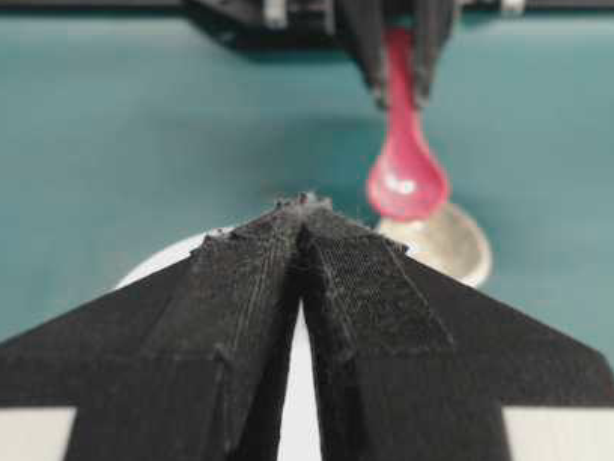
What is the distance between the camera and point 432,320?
approx. 75 mm
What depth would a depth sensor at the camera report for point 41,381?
approx. 66 mm
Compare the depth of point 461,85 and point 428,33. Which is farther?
point 461,85
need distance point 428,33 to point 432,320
approx. 381 mm
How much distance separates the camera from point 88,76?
approx. 635 mm
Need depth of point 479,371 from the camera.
approx. 66 mm
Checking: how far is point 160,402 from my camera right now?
approx. 63 mm
